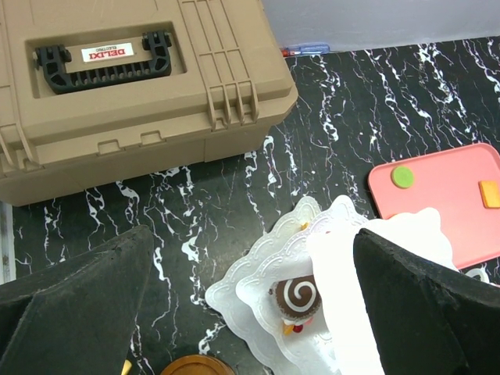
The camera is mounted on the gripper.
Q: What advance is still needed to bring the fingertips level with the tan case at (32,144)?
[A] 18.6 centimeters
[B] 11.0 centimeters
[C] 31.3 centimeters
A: A
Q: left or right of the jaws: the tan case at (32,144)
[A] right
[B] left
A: B
